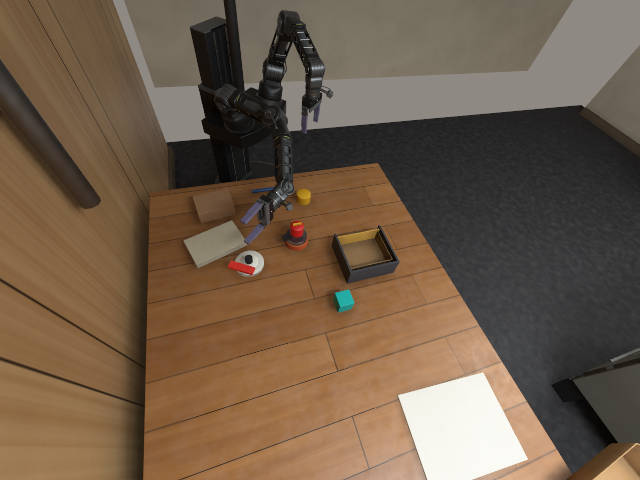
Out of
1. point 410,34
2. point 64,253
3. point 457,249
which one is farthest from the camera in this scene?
point 410,34

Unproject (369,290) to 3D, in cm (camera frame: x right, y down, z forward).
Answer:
(20.6, 21.0, 120.7)

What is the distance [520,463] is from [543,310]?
153.8 cm

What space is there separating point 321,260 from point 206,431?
717 millimetres

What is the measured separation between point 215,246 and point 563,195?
3.33 metres

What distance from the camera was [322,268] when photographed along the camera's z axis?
4.089 feet

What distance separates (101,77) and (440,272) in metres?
1.76

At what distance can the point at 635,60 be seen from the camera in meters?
3.35

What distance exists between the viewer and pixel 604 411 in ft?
4.92

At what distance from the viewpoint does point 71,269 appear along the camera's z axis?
813mm

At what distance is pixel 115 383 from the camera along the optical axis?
929 millimetres

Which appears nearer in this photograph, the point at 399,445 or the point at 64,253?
the point at 64,253

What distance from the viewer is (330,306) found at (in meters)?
1.15

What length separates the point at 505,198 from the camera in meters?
2.76

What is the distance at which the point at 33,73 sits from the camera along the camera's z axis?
2.666ft

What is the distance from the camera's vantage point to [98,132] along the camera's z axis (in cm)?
116.9

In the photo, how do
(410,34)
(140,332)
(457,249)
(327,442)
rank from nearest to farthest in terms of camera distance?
1. (327,442)
2. (140,332)
3. (457,249)
4. (410,34)

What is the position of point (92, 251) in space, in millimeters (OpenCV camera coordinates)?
(-739, 37, 944)

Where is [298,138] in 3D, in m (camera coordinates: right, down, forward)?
(-0.220, -1.038, 2.971)

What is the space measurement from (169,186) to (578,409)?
3108 mm

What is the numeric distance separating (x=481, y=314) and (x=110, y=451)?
2085 millimetres

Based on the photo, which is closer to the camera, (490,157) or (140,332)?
(140,332)

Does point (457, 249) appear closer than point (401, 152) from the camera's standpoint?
Yes
